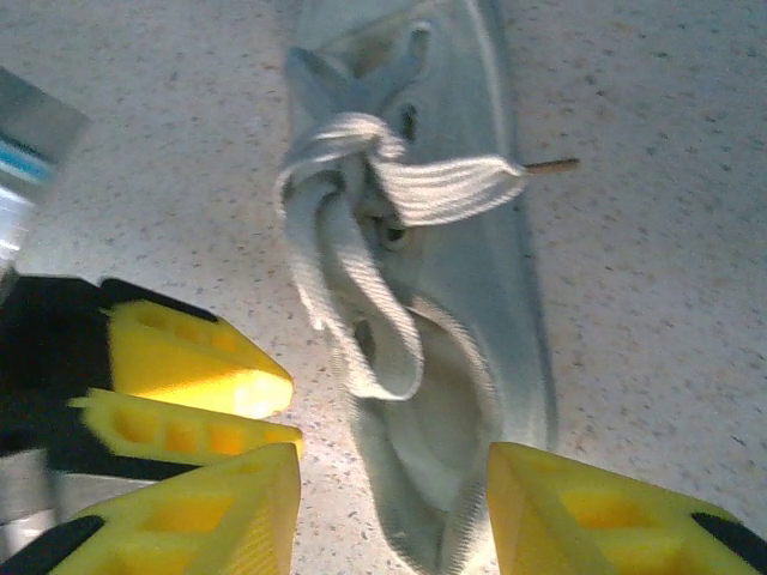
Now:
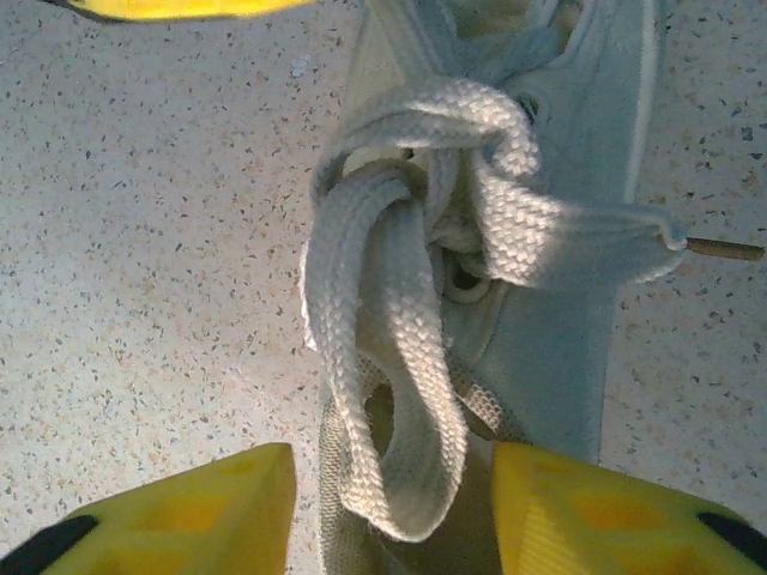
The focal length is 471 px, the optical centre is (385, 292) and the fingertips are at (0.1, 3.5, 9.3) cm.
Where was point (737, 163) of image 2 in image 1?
[590, 102]
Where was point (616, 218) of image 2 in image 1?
[465, 166]
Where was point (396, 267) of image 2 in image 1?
[337, 232]
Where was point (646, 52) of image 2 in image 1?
[484, 49]
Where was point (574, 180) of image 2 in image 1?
[453, 150]
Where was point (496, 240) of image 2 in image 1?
[399, 200]
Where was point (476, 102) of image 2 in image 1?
[357, 123]
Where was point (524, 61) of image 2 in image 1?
[396, 83]
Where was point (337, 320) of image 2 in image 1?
[312, 270]
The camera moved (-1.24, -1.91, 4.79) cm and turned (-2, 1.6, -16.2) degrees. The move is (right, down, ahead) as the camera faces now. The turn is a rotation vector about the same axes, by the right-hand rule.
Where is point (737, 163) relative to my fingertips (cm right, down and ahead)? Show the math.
Same point in image 1: (590, 102)
Lens distortion: small
With the camera's turn undone = (590, 102) rotated by (2, -1.6, 16.2) degrees = (624, 149)
Parallax in x = 624 - 737 = -113 px
Pixels from centre = 624 - 385 = 239 px
Depth = (focal length * move right - pixels from centre * move ahead) / parallax = (471 * (-1.24) - 239 * 4.79) / (-113) = (-584.04 - 1144.81) / (-113) = -1728.85 / (-113) = 15.3 cm
Right of the camera = (x - centre x) * depth / focal length = (737 - 385) * 15.3 / 471 = 11.4 cm
Down from the camera = (y - centre y) * depth / focal length = (163 - 292) * 15.3 / 471 = -4.2 cm
Offset = (right, down, depth) - fingertips = (11.4, -4.2, 15.3) - (0.1, 3.5, 9.3) = (11.3, -7.7, 6.0) cm
Between the fingers? no
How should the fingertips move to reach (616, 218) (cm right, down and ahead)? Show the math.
Same point in image 1: (465, 166)
Lens distortion: small
With the camera's turn undone = (465, 166) rotated by (2, -1.6, 16.2) degrees = (487, 175)
Parallax in x = 487 - 616 = -129 px
Pixels from centre = 487 - 385 = 102 px
Depth = (focal length * move right - pixels from centre * move ahead) / parallax = (471 * (-1.24) - 102 * 4.79) / (-129) = (-584.04 - 488.58) / (-129) = -1072.62 / (-129) = 8.3 cm
Right of the camera = (x - centre x) * depth / focal length = (616 - 385) * 8.3 / 471 = 4.1 cm
Down from the camera = (y - centre y) * depth / focal length = (218 - 292) * 8.3 / 471 = -1.3 cm
Offset = (right, down, depth) - fingertips = (4.1, -1.3, 8.3) - (0.1, 3.5, 9.3) = (4.0, -4.8, -1.0) cm
Between the fingers? no
